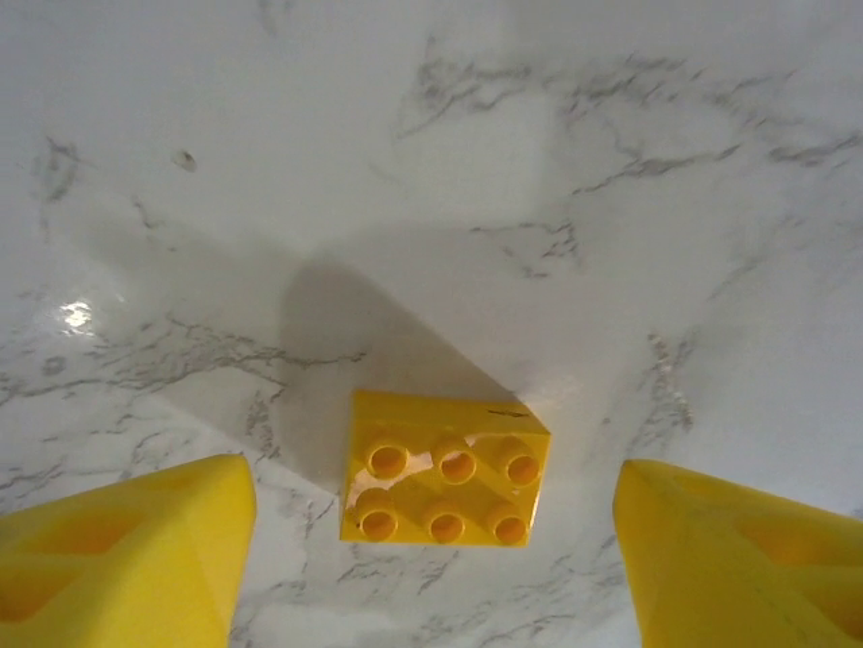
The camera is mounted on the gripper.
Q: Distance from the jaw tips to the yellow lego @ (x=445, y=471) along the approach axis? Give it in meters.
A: Still 0.021 m.
